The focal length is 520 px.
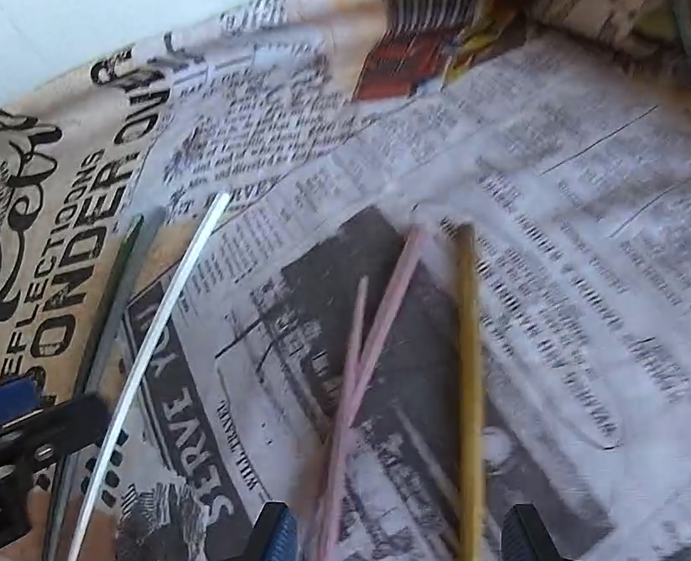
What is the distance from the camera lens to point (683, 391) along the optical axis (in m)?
0.151

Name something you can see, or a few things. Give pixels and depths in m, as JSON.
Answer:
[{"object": "newspaper-covered bench", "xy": [619, 307], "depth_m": 0.176}]

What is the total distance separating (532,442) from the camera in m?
0.160

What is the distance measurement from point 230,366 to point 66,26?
0.326 meters

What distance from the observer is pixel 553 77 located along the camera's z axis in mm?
258

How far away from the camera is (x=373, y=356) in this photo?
192 millimetres

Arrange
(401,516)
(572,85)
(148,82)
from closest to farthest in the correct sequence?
(401,516)
(572,85)
(148,82)

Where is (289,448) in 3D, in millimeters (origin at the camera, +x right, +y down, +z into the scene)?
(-22, 62, 186)

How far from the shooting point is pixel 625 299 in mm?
177

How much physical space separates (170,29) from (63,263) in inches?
6.77

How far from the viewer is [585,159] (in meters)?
0.219

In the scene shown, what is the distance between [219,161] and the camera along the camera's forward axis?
0.296m

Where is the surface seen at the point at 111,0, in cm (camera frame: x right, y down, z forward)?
(-17.5, -21.9, 32.1)

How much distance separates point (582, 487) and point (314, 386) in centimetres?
10.6

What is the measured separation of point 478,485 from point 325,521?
5.5cm

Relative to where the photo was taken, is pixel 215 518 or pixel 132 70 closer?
pixel 215 518

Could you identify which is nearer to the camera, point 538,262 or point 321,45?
point 538,262

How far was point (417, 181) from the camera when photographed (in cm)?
23.9
